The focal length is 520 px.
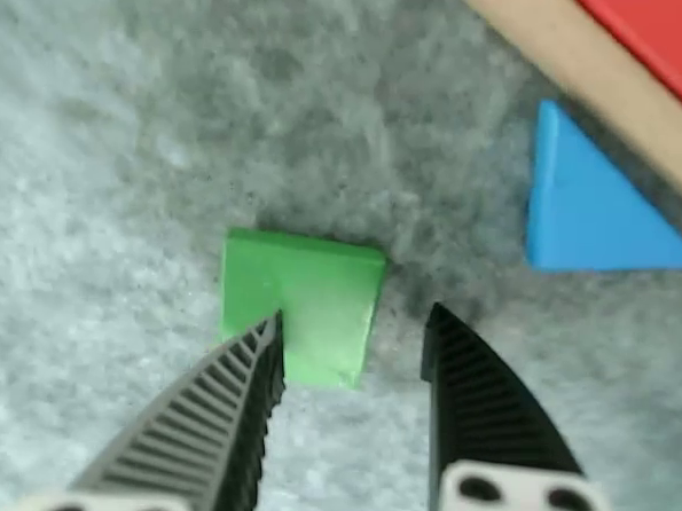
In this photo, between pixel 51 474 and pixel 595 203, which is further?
pixel 51 474

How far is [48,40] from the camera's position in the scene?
10.3 cm

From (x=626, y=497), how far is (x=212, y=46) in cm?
16.3

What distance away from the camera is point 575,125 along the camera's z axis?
0.10 m

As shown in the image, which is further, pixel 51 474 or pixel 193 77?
pixel 51 474

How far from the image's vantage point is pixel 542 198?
106mm

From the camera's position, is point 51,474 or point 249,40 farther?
point 51,474

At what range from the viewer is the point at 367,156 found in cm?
11.1

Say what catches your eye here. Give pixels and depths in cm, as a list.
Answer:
- light blue triangle (589, 215): 10.7 cm
- green square (304, 308): 12.0 cm

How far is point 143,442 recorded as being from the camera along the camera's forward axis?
85 mm

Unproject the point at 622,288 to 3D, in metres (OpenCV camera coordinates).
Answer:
(0.066, 0.008, 0.124)

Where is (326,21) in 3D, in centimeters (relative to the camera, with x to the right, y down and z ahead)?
(-0.3, -4.5, 10.0)

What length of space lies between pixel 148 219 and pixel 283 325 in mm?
39

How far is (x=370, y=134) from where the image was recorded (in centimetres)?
10.9

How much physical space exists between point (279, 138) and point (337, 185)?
16 millimetres

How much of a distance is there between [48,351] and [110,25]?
8.2 cm

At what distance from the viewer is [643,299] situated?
12.6 cm

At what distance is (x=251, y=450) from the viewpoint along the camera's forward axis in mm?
96
